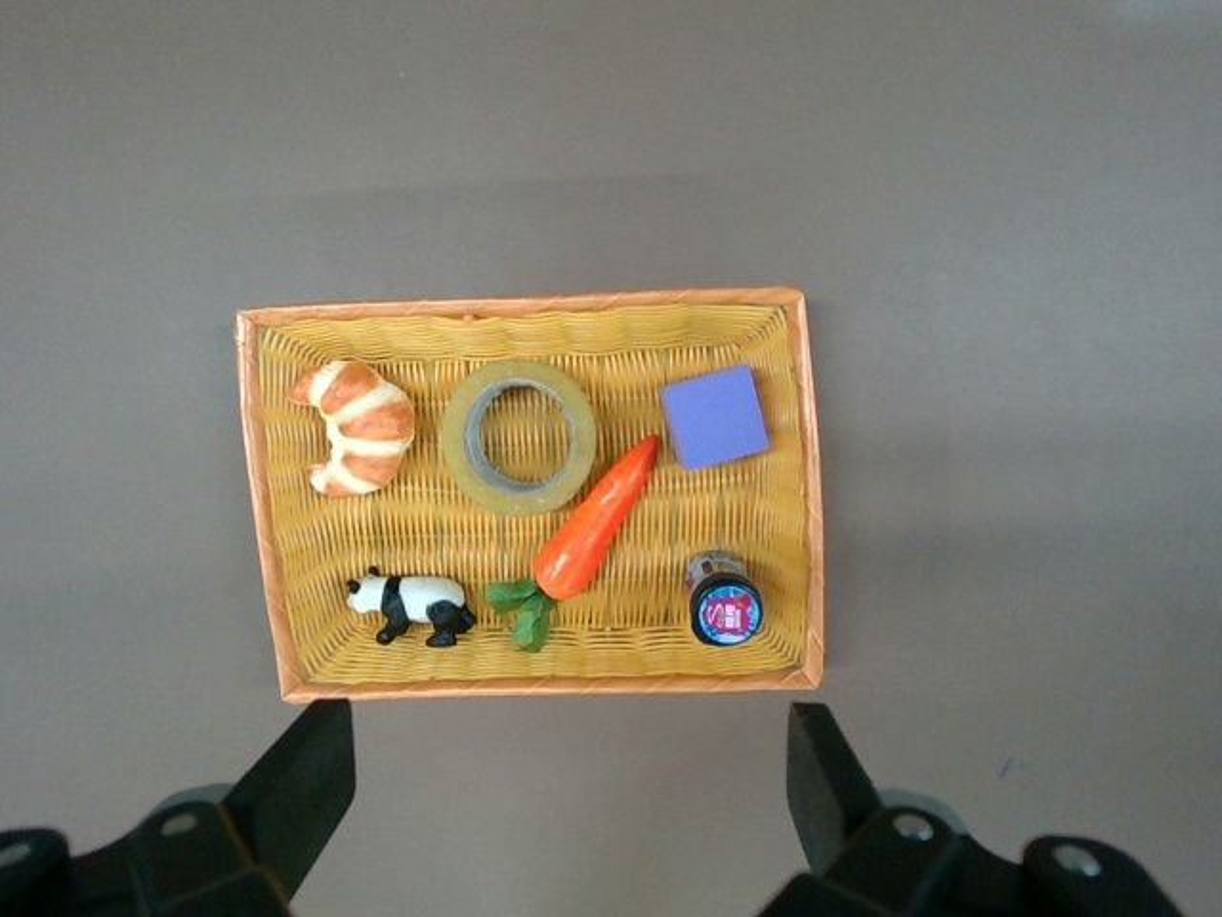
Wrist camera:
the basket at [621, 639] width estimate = 10.9 inches
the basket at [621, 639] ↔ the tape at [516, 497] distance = 5.6 inches
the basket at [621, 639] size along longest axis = 15.6 inches
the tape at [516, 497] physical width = 4.2 inches
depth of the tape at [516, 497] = 20.7 inches
